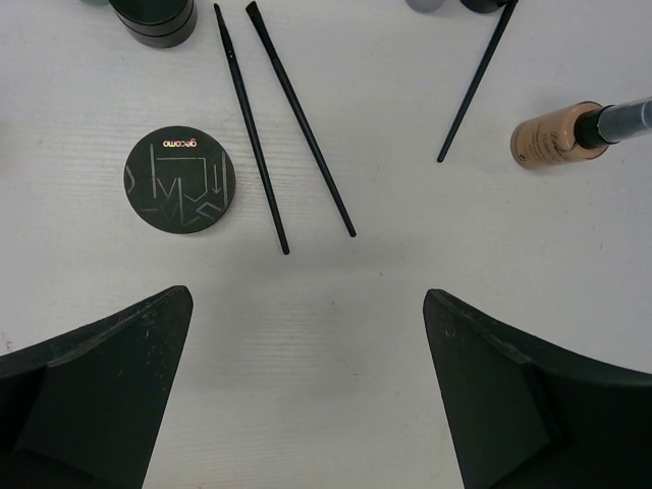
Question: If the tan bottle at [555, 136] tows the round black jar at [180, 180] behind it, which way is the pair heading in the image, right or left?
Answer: right

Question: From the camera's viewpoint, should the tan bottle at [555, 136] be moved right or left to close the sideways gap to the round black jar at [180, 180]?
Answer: left

